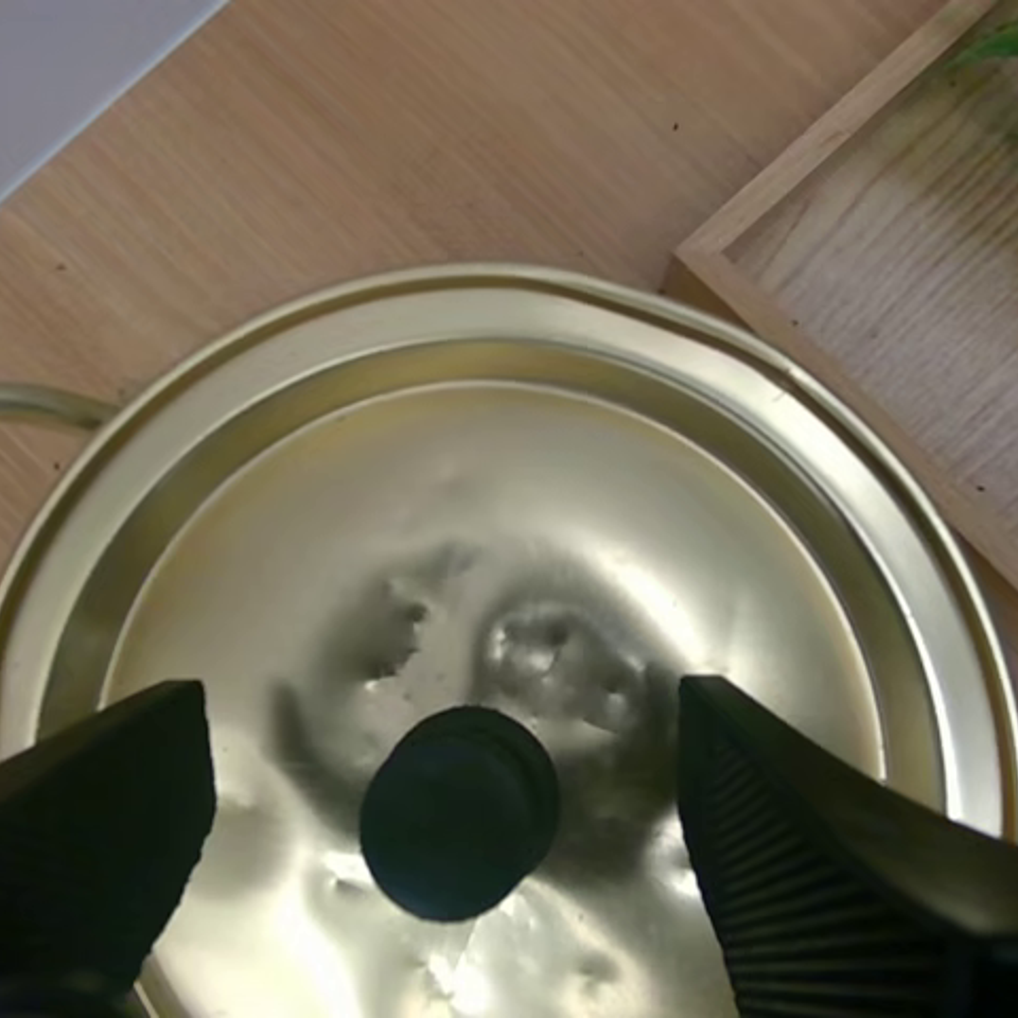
Q1. How much distance lies between the black knob at (x=457, y=811) and the lid at (x=537, y=533), point to point? Use a full sentence.
A1. The straight-line distance between the black knob and the lid is 48 mm.

Q2. How wide does the black knob measure? Use a full sentence.
A2. The real-world width of the black knob is close to 31 mm.

Q3. Tell me: the lid or the black knob, which is nearer the camera? Use a full sentence.
A3. Between the lid and the black knob, the one more in the foreground is the black knob.

